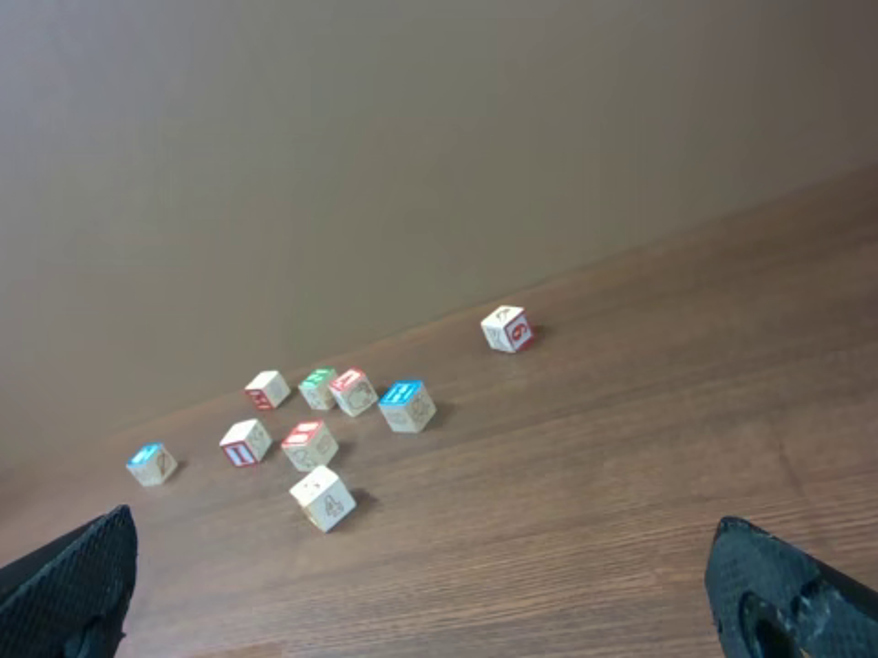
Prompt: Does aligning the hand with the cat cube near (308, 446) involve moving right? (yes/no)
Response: No.

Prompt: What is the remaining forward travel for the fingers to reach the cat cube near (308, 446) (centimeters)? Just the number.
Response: 32.7

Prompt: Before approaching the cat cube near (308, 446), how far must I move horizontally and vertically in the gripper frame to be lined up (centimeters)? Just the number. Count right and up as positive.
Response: [-9.5, -21.9]

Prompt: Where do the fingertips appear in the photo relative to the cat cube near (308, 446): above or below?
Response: Below.

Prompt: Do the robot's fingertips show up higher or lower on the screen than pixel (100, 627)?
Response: Higher.

